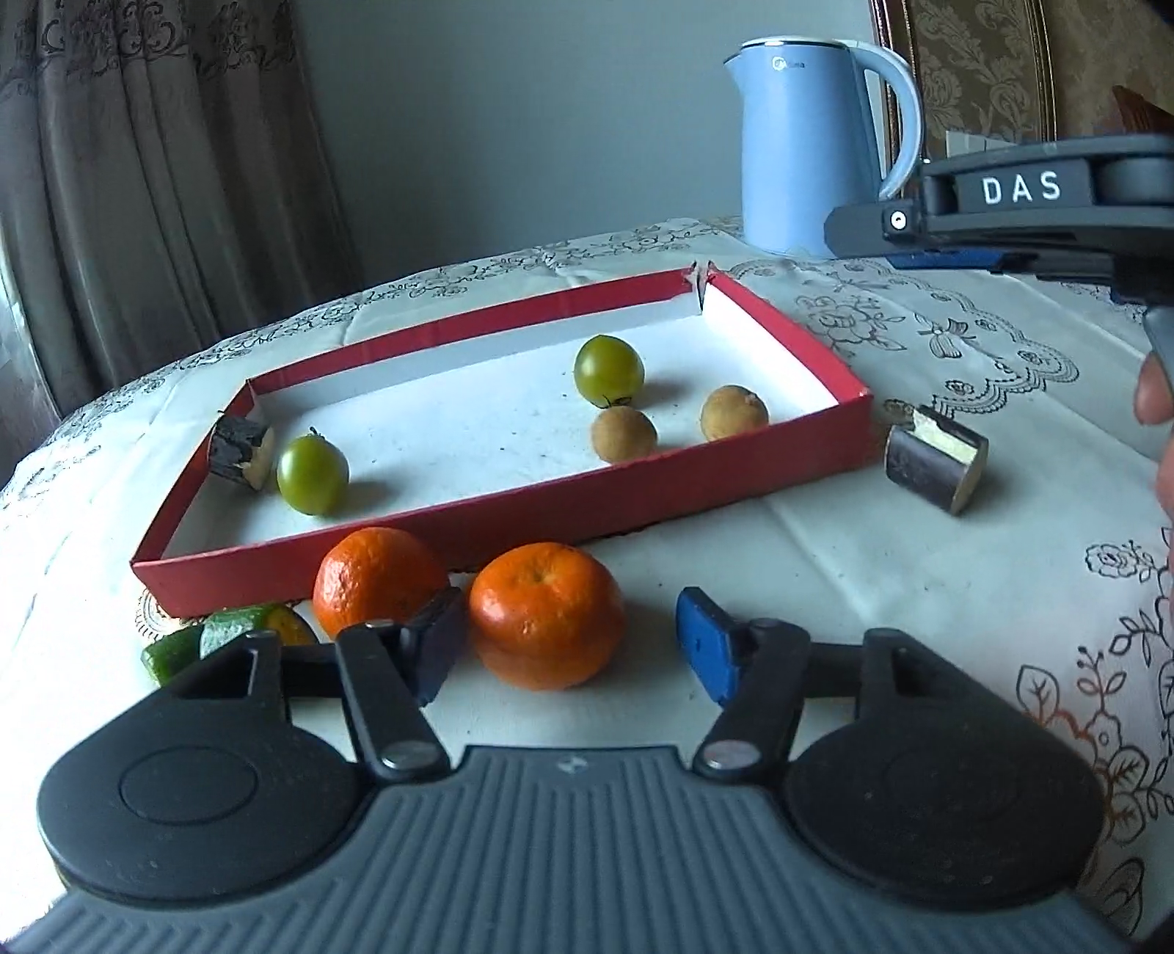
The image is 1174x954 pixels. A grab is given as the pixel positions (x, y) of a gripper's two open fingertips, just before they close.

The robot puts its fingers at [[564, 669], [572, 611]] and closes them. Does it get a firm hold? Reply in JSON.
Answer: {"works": false, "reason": "too_narrow"}

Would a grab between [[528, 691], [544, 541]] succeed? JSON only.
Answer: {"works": false, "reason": "blocked"}

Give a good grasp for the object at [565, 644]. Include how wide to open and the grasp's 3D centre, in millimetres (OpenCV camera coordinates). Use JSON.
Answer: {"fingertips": [[448, 665], [656, 608]], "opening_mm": 64, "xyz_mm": [-5, 51, 156]}

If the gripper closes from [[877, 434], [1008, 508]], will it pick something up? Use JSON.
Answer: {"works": true}

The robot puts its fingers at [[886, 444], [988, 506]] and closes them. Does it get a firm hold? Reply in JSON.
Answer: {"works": true}

